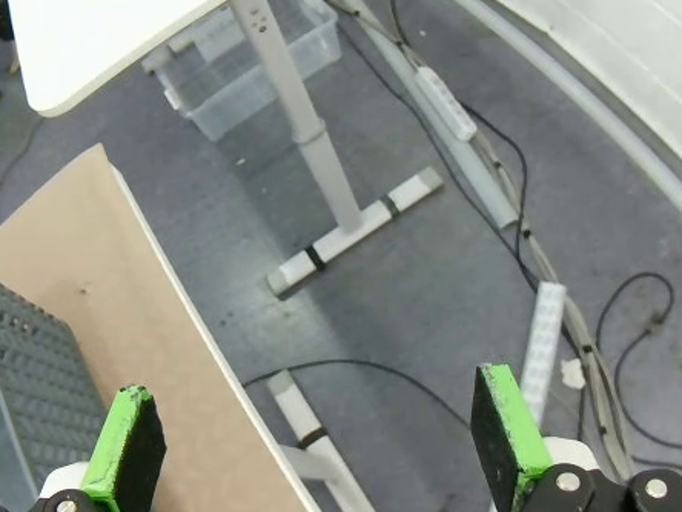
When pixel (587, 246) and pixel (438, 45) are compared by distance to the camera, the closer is pixel (587, 246).
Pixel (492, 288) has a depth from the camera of 4.2 feet.
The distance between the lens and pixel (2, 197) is 6.0 feet.
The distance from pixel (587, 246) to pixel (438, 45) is 2.5 feet.
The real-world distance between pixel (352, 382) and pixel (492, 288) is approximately 1.3 feet.
